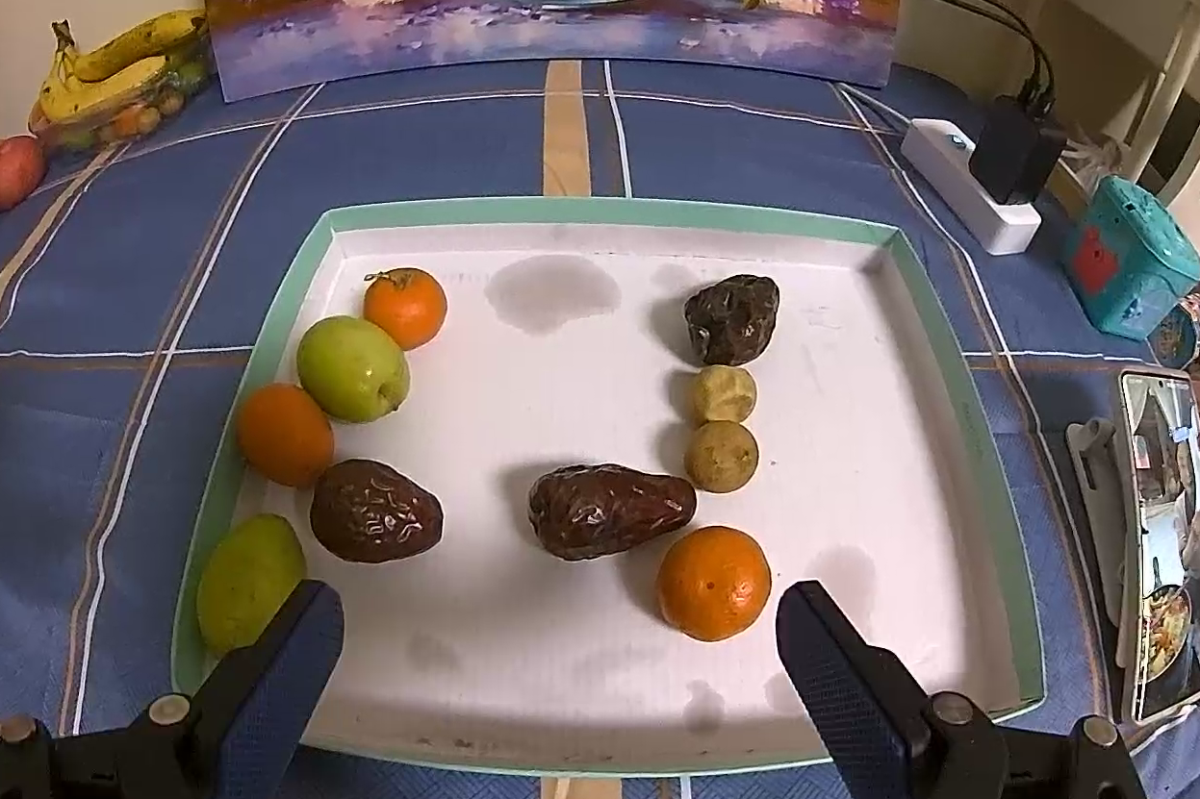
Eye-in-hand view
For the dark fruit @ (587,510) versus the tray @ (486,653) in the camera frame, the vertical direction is up.
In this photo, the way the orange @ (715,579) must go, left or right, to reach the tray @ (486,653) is left.
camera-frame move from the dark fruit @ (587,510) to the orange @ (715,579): 1.5 in to the right, 0.8 in down and 0.5 in back
